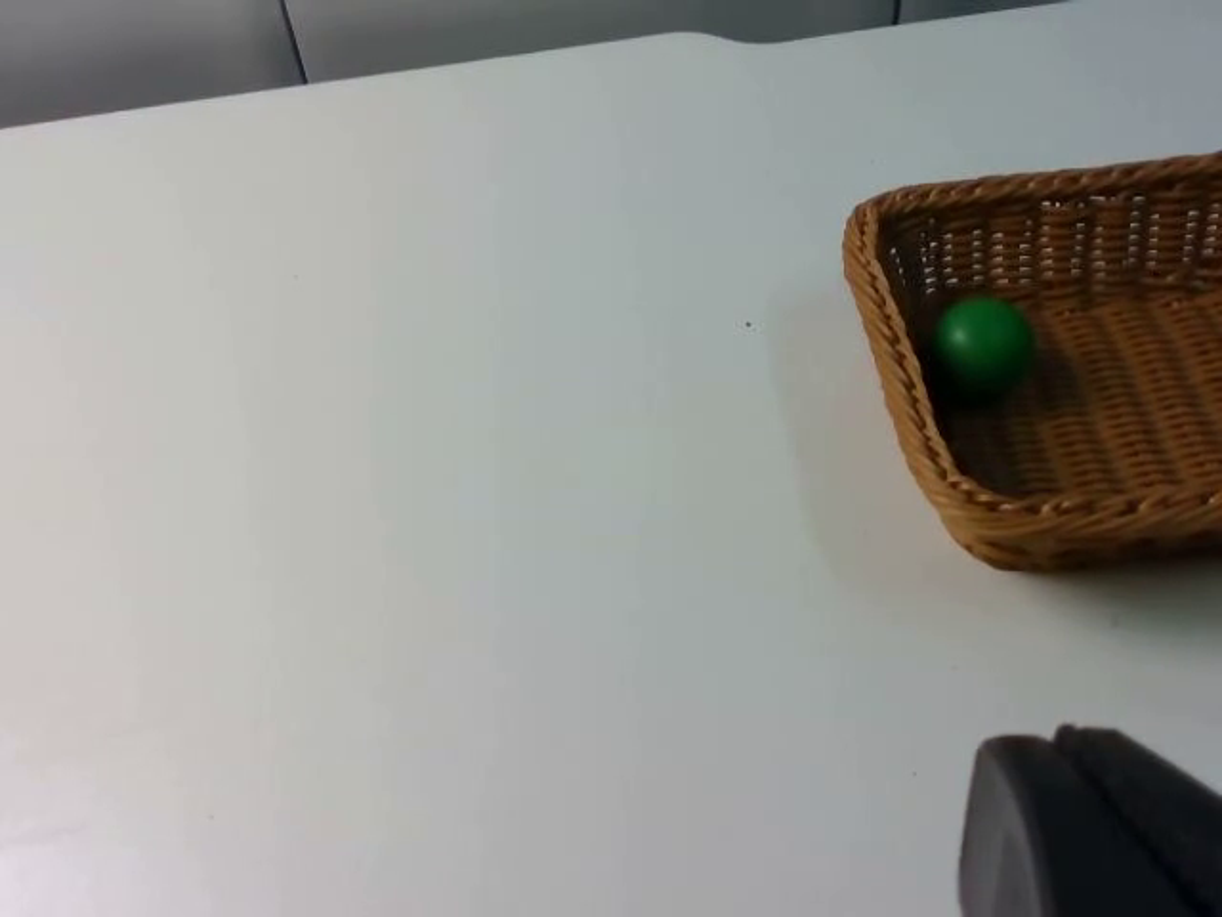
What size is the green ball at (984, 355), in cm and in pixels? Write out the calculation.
True size ≈ 4.5 cm
Endpoints: (984, 297), (984, 402)
Size in pixels = 402 - 297 = 105 px
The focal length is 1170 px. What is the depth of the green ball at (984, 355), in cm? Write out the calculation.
Depth = focal length · true size / size in pixels = 1170 · 4.5 / 105 = 50.1 cm
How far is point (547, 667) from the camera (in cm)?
44.5
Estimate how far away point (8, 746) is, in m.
0.44
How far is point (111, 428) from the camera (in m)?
0.55
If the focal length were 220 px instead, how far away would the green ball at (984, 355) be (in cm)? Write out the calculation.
Depth = focal length · true size / size in pixels = 220 · 4.5 / 105 = 9.4 cm
